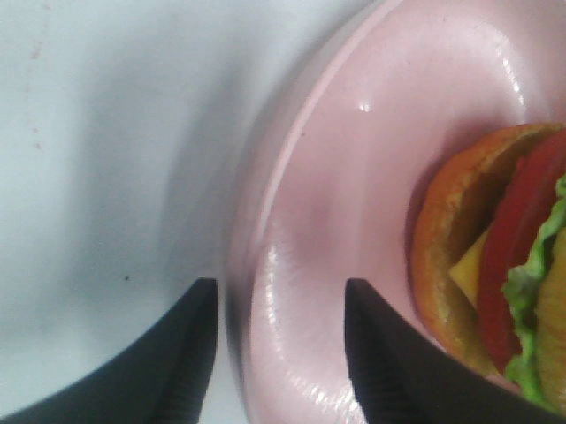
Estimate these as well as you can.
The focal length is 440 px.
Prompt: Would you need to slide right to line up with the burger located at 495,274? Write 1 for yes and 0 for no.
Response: 1

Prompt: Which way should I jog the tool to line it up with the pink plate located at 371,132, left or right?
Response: right

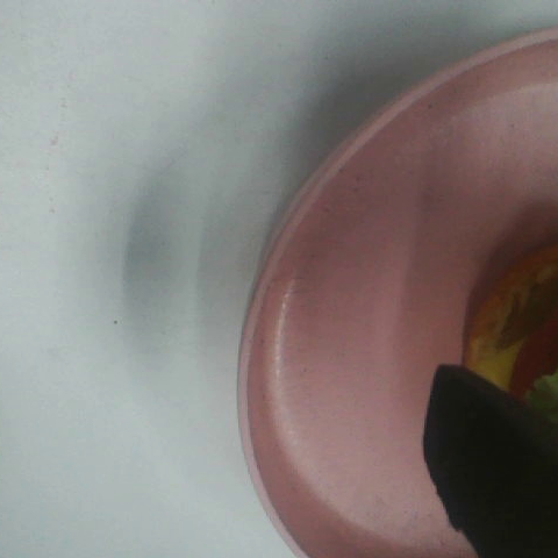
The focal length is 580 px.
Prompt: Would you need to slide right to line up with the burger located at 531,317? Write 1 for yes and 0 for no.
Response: 1

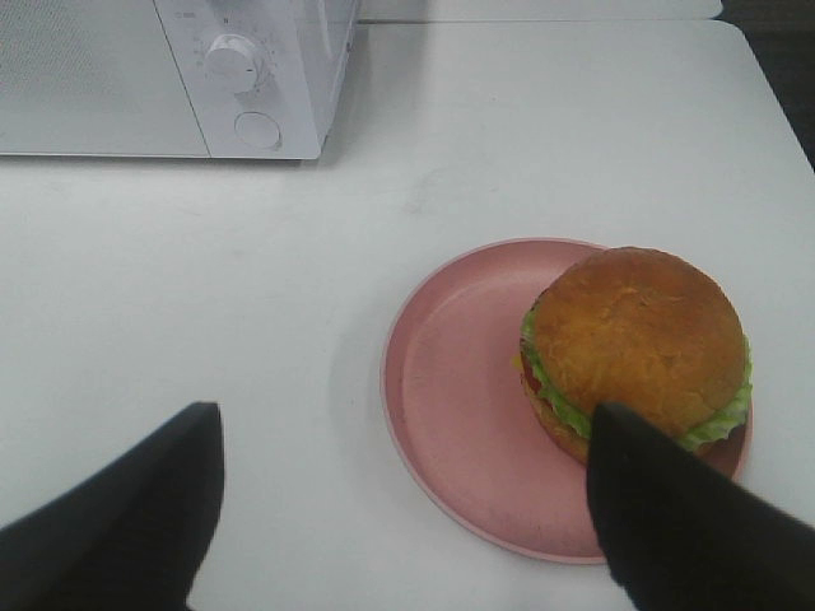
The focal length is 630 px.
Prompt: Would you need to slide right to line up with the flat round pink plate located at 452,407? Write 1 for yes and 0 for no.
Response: 1

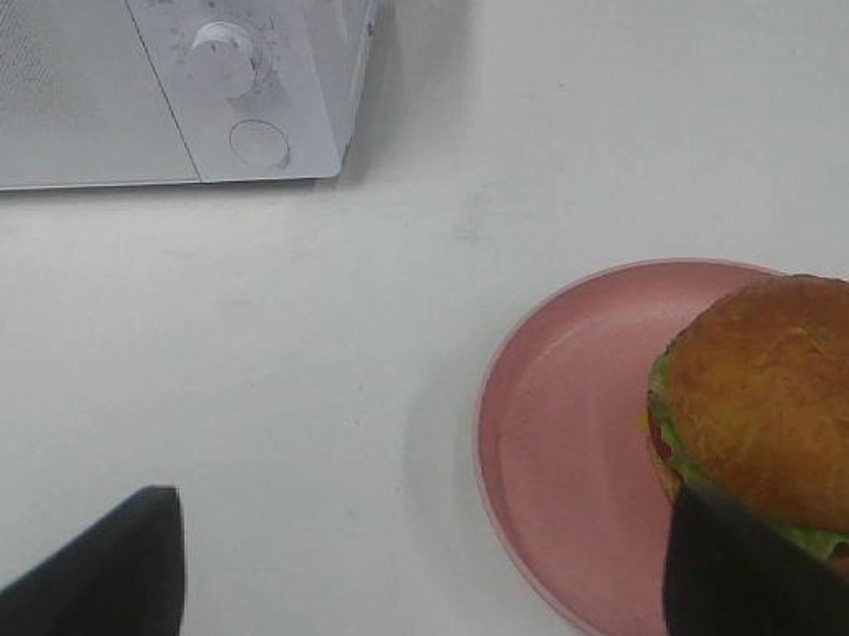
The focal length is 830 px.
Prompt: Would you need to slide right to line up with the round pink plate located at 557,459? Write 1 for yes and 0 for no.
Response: 1

